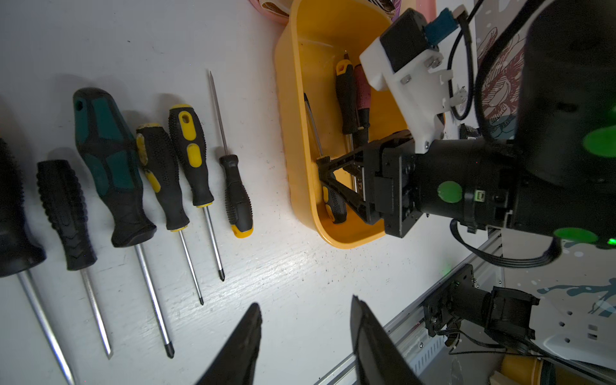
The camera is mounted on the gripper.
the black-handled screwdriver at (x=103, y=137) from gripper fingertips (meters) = 0.168
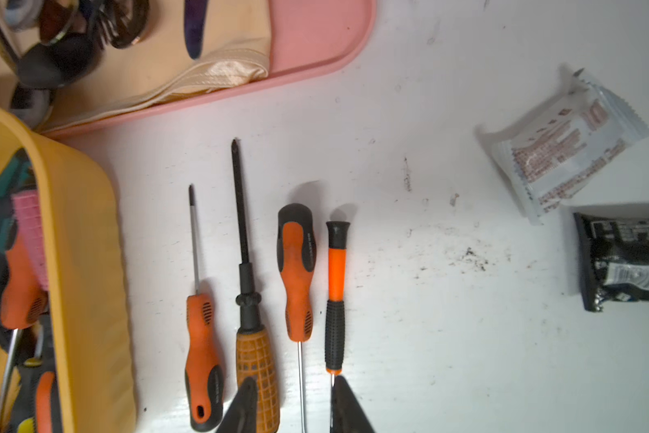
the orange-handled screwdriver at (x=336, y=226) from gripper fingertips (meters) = 0.101
